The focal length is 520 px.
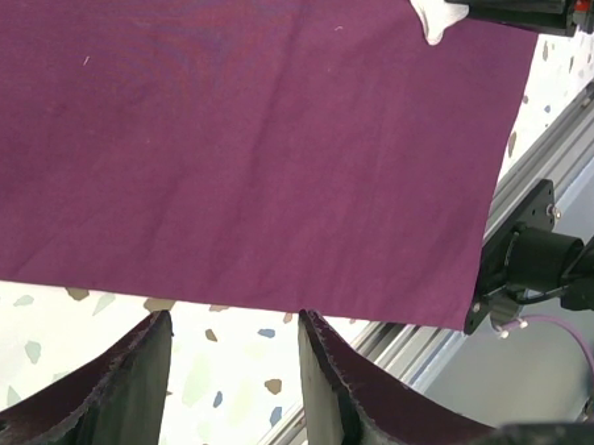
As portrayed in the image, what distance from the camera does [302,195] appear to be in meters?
0.329

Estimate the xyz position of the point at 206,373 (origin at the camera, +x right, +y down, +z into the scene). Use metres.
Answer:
(-0.055, 0.092, 0.308)

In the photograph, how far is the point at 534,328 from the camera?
67.3 centimetres

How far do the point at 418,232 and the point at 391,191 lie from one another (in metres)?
0.058

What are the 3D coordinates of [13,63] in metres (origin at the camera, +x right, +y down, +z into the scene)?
(-0.114, -0.064, 0.199)

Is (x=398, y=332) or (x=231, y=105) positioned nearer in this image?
(x=231, y=105)

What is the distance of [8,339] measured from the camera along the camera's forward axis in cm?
22.1

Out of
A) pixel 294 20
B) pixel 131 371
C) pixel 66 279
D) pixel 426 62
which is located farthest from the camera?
pixel 426 62

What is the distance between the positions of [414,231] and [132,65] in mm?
273

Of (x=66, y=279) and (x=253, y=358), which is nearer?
(x=66, y=279)

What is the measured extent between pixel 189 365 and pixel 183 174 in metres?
0.114

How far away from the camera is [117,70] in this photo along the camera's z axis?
9.01 inches

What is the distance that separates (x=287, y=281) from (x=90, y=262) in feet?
0.447

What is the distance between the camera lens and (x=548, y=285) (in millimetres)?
505

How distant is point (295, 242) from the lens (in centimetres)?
33.4

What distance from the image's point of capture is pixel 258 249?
31.3 cm

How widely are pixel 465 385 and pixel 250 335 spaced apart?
0.337 metres

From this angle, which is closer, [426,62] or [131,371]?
[131,371]

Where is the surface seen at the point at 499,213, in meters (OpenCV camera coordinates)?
(0.207, -0.009, 0.539)

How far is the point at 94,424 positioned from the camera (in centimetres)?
7.1

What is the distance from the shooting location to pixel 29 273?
21.9 centimetres

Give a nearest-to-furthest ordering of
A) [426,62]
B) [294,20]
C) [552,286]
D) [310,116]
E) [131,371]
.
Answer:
[131,371] < [294,20] < [310,116] < [426,62] < [552,286]

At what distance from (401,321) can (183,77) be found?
28.7 centimetres
